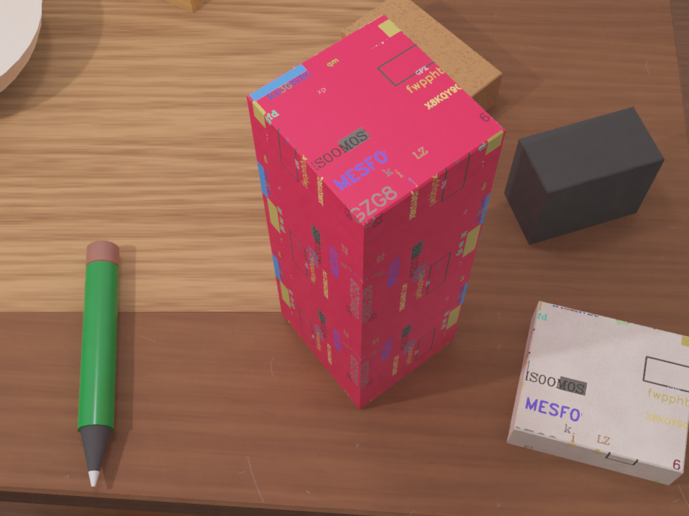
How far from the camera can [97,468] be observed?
472mm

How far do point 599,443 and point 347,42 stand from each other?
0.787 ft

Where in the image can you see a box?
(603, 393)

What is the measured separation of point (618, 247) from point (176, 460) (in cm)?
27.9

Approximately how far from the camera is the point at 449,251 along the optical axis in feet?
1.31

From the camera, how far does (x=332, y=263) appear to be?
14.96 inches

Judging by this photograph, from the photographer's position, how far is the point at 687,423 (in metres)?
0.47

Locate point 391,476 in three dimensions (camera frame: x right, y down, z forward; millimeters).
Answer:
(24, 113, 480)

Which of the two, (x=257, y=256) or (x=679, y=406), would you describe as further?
(x=257, y=256)

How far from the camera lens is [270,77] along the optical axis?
603mm

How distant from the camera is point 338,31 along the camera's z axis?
621mm

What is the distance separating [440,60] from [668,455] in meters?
0.27

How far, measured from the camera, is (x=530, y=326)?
518 millimetres

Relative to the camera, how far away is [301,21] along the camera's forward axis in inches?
24.62

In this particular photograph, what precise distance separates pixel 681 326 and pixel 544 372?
96 millimetres

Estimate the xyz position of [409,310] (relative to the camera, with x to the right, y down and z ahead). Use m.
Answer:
(0.030, 0.024, 0.425)

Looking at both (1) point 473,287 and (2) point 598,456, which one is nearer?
(2) point 598,456

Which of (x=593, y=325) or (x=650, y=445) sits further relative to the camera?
(x=593, y=325)
